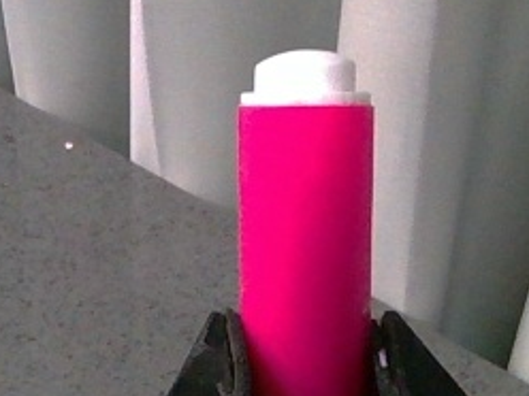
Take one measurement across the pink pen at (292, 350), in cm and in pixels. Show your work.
True span ~ 1.2 cm
Opposite edges: (247, 350), (365, 352)
Apparent span = sqrt((365 - 247)**2 + (352 - 350)**2) = 118 px
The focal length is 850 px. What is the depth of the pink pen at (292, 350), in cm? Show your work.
Depth = focal length * true span / apparent span = 850 * 1.2 / 118 = 8.6 cm
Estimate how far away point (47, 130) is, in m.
0.586
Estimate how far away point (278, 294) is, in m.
0.088
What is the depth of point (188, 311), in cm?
42.9
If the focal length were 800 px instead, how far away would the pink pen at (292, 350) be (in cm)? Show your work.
Depth = focal length * true span / apparent span = 800 * 1.2 / 118 = 8.1 cm
